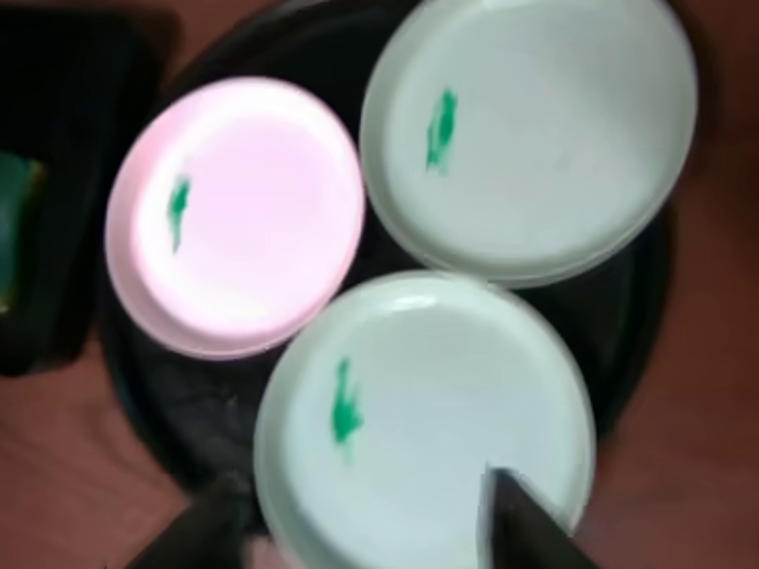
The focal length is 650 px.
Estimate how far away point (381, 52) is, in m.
0.420
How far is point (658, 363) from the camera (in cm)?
34.3
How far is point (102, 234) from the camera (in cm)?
44.6
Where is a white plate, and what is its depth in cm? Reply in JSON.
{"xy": [429, 353], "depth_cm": 37.3}
